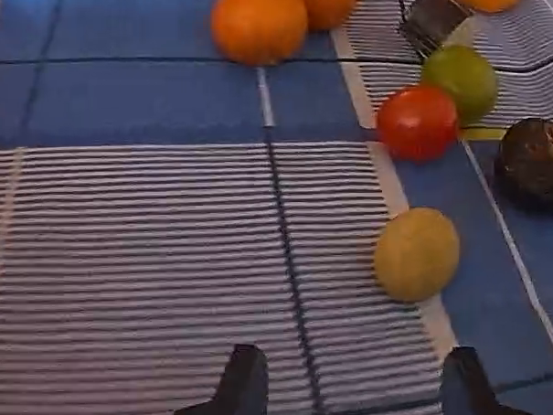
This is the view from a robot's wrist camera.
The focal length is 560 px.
Find the true width of the small round yellow-tan fruit at (414,259). [centimetres] A rough figure will do. 3 cm
Give me the depth of the small round yellow-tan fruit at (414,259). [centimetres] A rough figure will do. 16 cm
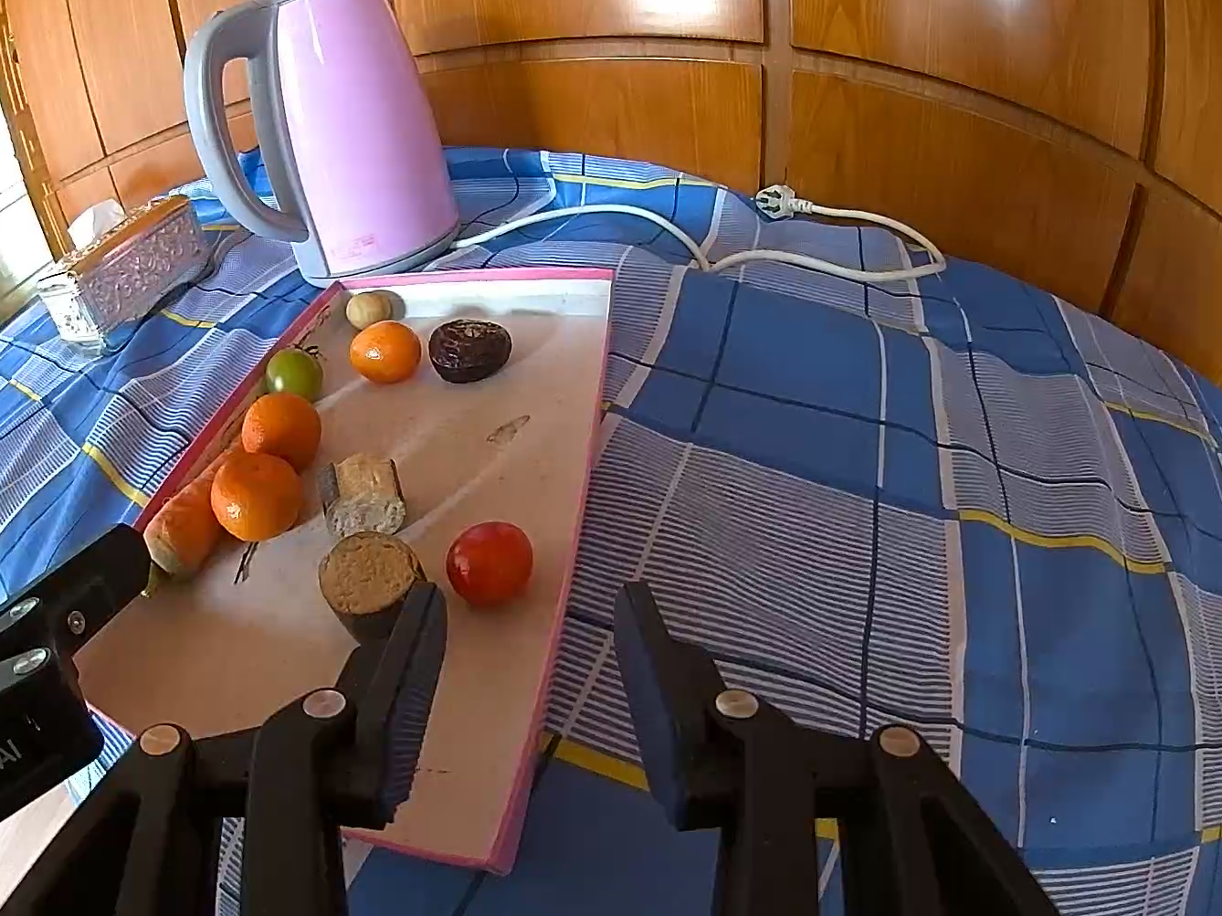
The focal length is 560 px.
Find the true width of the dark cut fruit at (467,351). [centimetres] A rough figure will do. 4 cm
Give me the depth of the red tomato at (487,565). [centimetres] A rough figure will do. 18 cm
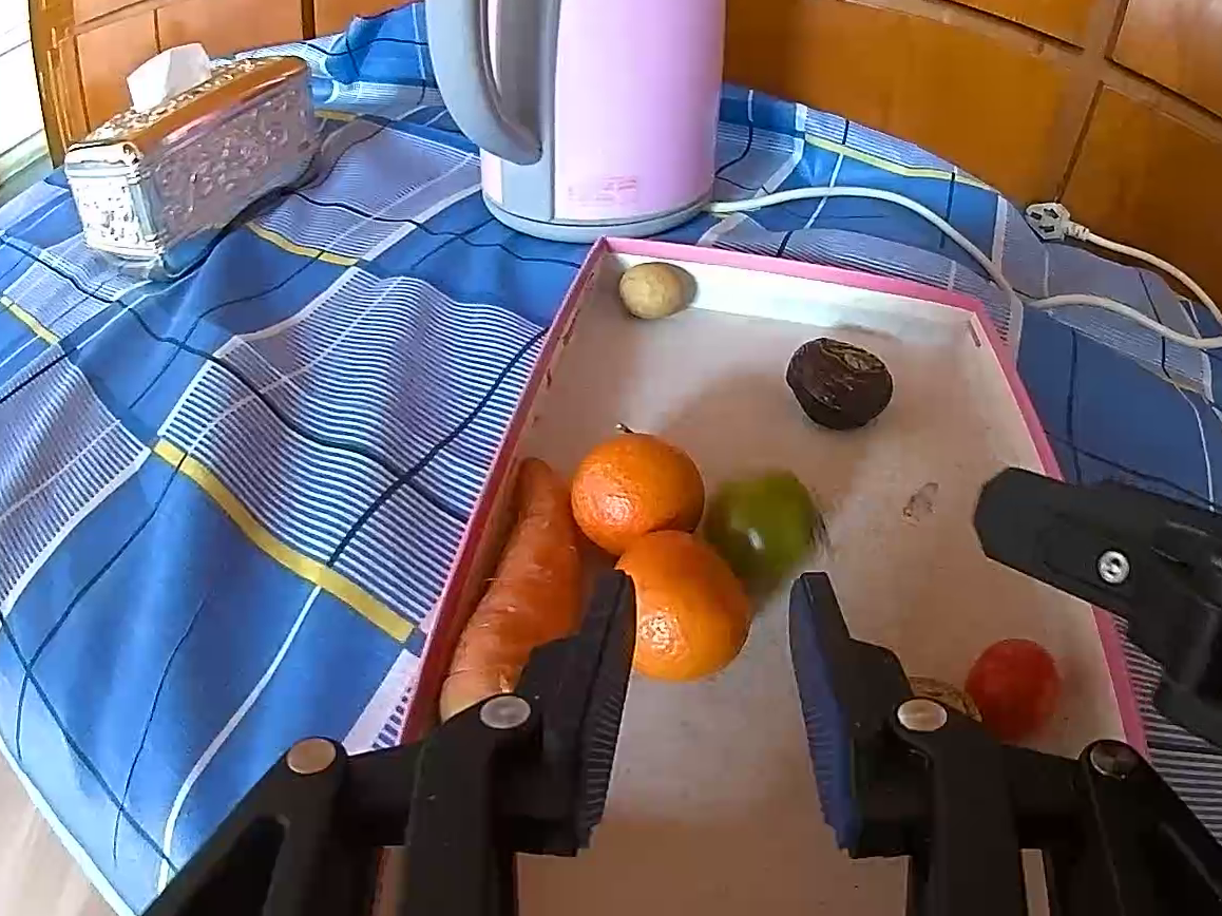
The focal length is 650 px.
Find the true width of the dark wrinkled fruit at (840,381). [centimetres] A rough figure will do. 4 cm
Give me the depth of the dark wrinkled fruit at (840,381). [centimetres] A rough figure will do. 24 cm
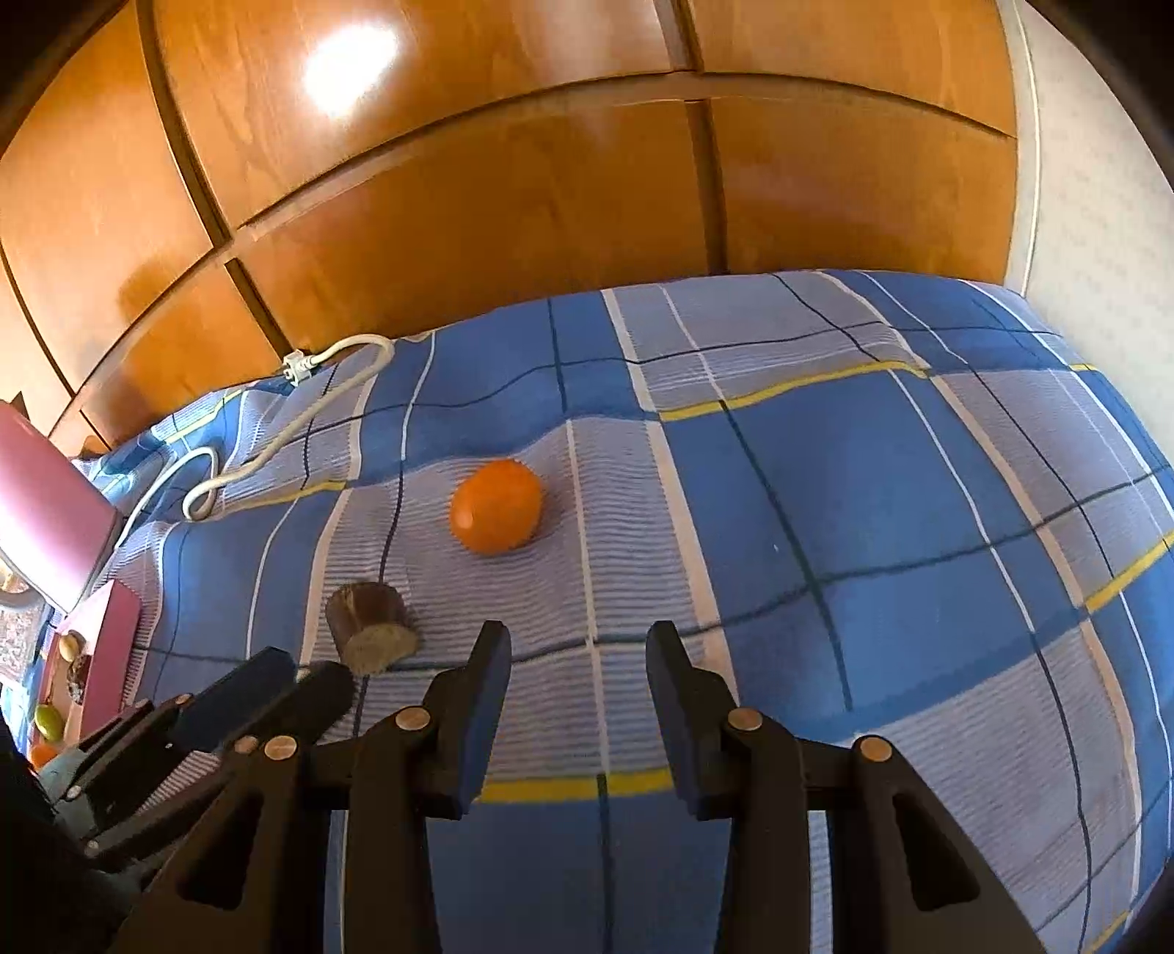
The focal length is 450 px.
Find the true width of the small orange fruit at (495,511). [centimetres] A rough figure will do. 4 cm
Give me the depth of the small orange fruit at (495,511). [centimetres] A rough figure will do. 17 cm
